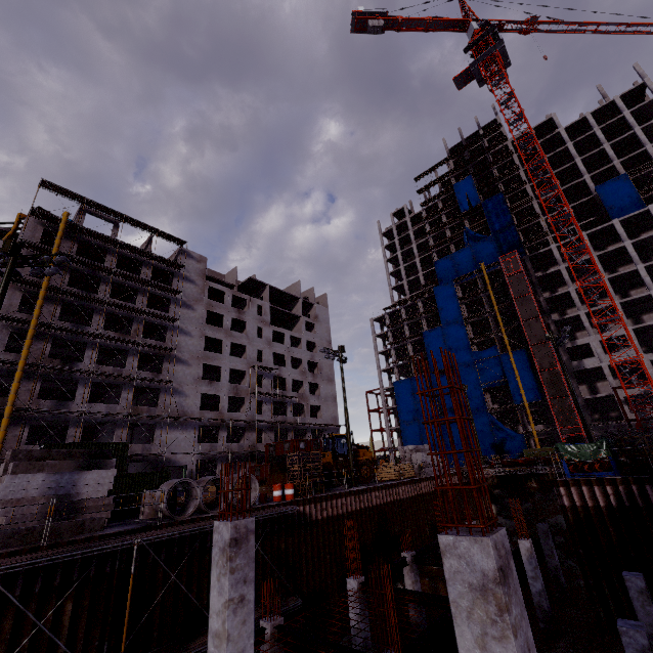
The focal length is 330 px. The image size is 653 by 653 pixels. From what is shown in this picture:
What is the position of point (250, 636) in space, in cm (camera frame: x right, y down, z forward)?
(-143, 581, 613)

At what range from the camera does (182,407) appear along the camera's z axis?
40.0 meters

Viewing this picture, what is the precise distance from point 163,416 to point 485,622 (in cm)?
3901

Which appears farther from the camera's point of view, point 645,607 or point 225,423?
point 225,423

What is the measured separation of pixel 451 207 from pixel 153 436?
75.0 meters

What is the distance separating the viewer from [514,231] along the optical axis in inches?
2364

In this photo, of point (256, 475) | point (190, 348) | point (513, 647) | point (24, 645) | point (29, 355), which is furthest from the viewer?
point (190, 348)

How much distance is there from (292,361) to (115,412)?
31.1 metres

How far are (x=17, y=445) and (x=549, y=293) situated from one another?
71778 millimetres

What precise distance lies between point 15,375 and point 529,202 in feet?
254

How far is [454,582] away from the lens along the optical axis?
3.69 meters

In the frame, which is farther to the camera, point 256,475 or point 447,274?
point 447,274

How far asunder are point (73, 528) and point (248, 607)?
1089cm

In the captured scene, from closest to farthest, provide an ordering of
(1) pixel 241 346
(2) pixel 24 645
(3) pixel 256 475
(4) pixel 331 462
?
(2) pixel 24 645, (4) pixel 331 462, (3) pixel 256 475, (1) pixel 241 346

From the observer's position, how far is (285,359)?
183 feet

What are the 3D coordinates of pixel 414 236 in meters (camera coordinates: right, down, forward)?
(20.70, -21.12, 77.45)

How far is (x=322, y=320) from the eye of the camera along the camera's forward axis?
66938 millimetres

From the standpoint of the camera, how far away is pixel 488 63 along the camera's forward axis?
58245 mm

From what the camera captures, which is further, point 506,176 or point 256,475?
point 506,176

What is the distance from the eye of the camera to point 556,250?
173ft

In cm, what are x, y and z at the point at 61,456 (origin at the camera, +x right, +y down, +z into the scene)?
(-1231, 608, 1524)

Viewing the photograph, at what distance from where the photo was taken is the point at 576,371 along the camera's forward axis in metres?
47.6

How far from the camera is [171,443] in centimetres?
3753
